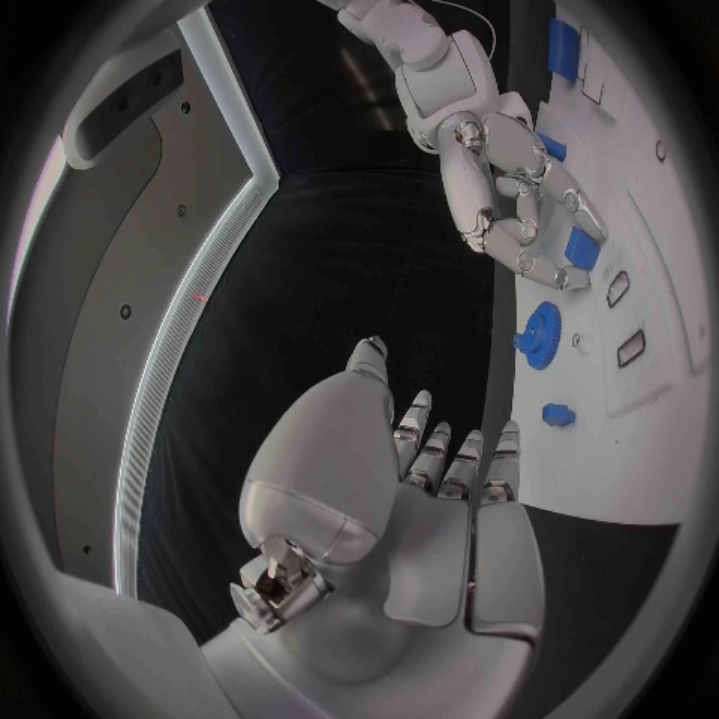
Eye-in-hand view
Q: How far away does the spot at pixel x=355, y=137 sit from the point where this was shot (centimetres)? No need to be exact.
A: approx. 99 centimetres
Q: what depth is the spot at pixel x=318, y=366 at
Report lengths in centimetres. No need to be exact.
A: approx. 73 centimetres
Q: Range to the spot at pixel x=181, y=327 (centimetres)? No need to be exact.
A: approx. 94 centimetres
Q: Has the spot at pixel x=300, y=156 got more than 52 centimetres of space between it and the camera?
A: yes
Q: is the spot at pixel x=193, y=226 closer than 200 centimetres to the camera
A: yes
